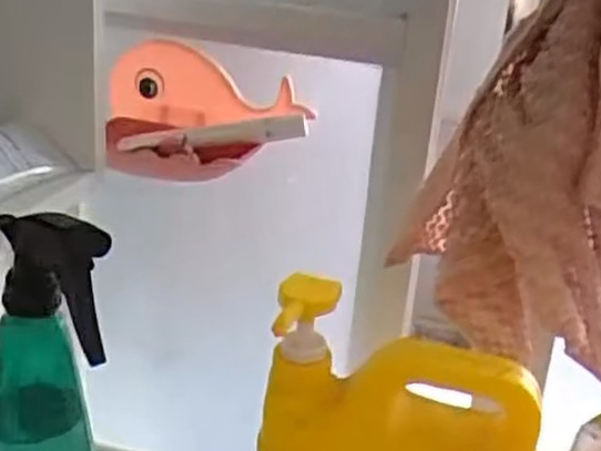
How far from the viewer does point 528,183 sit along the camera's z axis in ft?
1.54

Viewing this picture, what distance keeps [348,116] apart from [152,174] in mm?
149

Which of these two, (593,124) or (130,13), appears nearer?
(593,124)

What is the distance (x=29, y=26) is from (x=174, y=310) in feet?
0.90

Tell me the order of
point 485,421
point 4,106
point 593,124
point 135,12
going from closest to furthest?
1. point 485,421
2. point 593,124
3. point 135,12
4. point 4,106

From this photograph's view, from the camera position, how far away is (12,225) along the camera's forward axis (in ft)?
1.45

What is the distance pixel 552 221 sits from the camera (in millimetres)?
469

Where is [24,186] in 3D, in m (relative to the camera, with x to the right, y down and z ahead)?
(-0.167, -0.024, 0.499)

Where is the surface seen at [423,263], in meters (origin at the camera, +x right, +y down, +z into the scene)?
(0.092, 0.028, 0.610)

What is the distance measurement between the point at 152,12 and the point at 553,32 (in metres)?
0.28

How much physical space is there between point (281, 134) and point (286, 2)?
0.312 feet

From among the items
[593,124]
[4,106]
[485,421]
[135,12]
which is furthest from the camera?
[4,106]

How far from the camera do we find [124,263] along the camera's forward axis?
0.62 m

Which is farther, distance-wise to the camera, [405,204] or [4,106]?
[4,106]

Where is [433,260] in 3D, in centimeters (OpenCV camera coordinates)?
(10.0, 2.7, 61.3)

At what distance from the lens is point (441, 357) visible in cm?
43.1

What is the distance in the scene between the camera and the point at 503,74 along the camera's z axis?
1.607ft

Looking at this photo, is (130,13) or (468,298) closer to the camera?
(468,298)

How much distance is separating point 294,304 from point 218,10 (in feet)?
0.89

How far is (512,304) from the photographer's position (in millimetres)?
509

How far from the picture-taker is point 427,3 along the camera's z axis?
0.54 metres

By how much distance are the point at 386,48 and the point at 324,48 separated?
44mm

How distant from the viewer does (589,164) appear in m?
0.47
